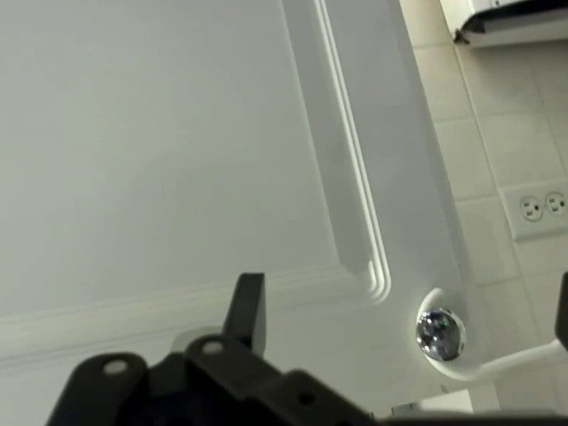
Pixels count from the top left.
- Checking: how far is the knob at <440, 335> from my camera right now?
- It's 31.2 cm away.
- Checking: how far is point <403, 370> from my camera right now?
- It's 31.8 cm away.
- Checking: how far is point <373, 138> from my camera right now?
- It's 35.4 cm away.
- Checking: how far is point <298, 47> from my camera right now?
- It's 36.7 cm away.
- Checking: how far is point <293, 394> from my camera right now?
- It's 9.2 cm away.
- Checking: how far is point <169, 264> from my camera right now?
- It's 31.2 cm away.
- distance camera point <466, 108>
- The depth is 75.0 cm.
